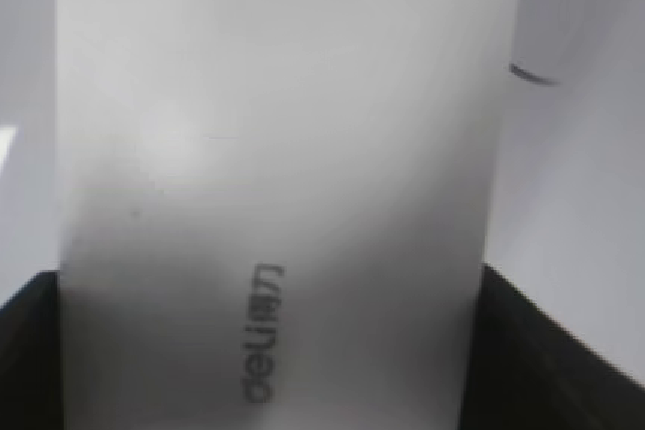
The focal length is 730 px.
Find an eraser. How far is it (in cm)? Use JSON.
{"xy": [278, 129], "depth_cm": 10.6}
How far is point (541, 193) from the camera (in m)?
0.245
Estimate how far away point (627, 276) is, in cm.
23.8
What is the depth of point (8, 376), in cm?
8.6
